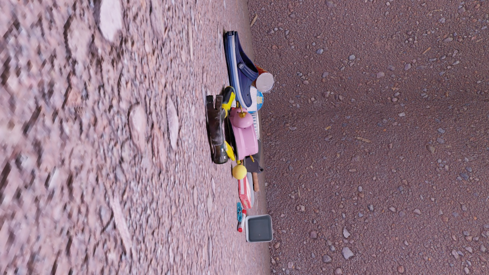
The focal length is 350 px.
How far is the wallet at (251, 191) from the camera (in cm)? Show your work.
Edges: (248, 172), (253, 206)
Physical size across the view ≈ 12.7 cm
Size in the image = √((253 − 248)² + (206 − 172)²) = 34 px
Depth = focal length × physical size ÷ size in the image = 350 × 12.7 ÷ 34 = 130.7 cm
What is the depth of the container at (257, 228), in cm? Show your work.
Edges: (245, 228), (272, 228)
Physical size across the view ≈ 9.5 cm
Size in the image = 272 − 245 = 27 px
Depth = focal length × physical size ÷ size in the image = 350 × 9.5 ÷ 27 = 123.1 cm
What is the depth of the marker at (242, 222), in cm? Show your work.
Edges: (243, 209), (240, 232)
Physical size across the view ≈ 6.9 cm
Size in the image = √((243 − 240)² + (232 − 209)²) = 23 px
Depth = focal length × physical size ÷ size in the image = 350 × 6.9 ÷ 23 = 105.0 cm
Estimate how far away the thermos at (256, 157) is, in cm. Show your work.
Edges: (257, 140), (260, 173)
Physical size across the view ≈ 12.8 cm
Size in the image = √((260 − 257)² + (173 − 140)²) = 33 px
Depth = focal length × physical size ÷ size in the image = 350 × 12.8 ÷ 33 = 135.8 cm
